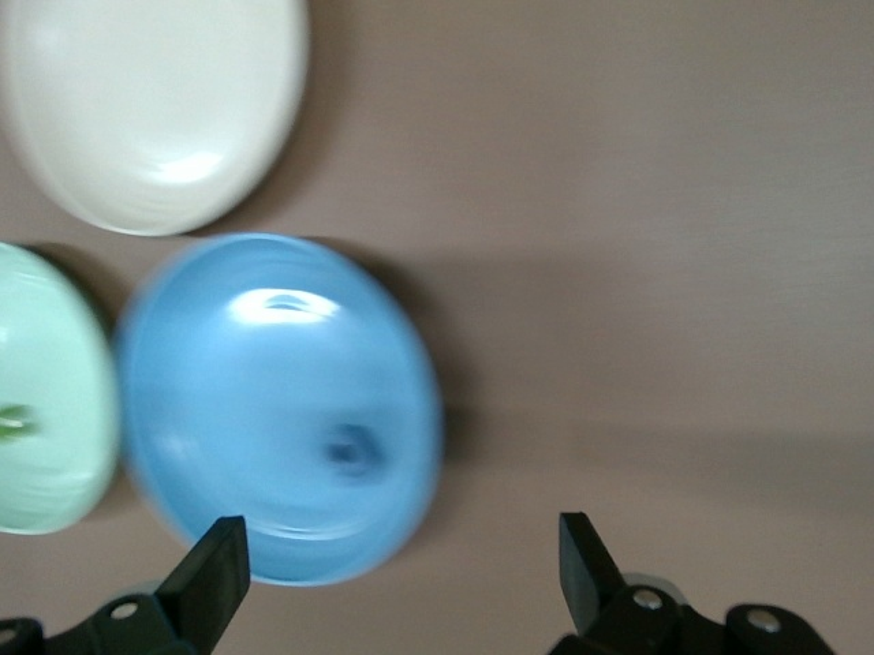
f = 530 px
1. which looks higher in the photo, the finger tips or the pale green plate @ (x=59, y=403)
The pale green plate @ (x=59, y=403).
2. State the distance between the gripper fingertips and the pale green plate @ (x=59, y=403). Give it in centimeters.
Approx. 35.0 cm.
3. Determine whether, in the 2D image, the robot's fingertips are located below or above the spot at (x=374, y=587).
Above.
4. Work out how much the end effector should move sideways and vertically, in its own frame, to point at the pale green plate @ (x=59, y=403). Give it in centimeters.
Left 26.8 cm, down 2.0 cm.
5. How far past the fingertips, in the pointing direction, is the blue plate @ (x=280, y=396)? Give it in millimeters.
Approx. 157 mm.
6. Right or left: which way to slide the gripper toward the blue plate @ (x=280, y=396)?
Left.
